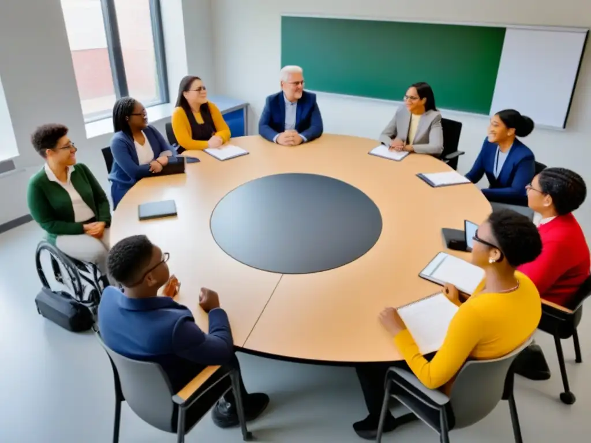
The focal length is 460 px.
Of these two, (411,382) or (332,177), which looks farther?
(332,177)

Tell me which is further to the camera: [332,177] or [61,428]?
[332,177]

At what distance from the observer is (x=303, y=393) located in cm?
256

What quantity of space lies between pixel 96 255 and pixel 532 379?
2.72 m

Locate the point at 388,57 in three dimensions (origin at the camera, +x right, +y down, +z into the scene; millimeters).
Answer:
(992, -1741, 4887)

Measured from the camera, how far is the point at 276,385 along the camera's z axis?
2611 mm

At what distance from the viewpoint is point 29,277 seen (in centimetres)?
351

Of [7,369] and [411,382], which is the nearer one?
[411,382]

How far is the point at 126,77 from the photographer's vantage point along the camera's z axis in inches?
210

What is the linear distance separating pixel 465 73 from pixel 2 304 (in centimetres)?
452

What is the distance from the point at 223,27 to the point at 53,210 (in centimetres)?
372

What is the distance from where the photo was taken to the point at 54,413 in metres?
2.43

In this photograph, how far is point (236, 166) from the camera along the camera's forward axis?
3469mm

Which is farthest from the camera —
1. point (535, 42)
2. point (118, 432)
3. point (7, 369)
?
point (535, 42)

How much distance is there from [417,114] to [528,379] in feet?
7.20

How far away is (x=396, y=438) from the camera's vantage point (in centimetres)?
232

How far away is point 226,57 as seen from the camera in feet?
19.1

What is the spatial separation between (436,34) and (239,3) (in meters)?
2.35

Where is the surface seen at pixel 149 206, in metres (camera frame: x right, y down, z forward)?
(-0.89, -0.09, 2.80)

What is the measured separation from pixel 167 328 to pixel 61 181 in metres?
1.70

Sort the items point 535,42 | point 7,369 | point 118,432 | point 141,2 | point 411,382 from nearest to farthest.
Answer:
point 411,382, point 118,432, point 7,369, point 535,42, point 141,2

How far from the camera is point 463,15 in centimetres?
443

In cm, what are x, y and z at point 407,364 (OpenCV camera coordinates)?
(43, 55, 178)
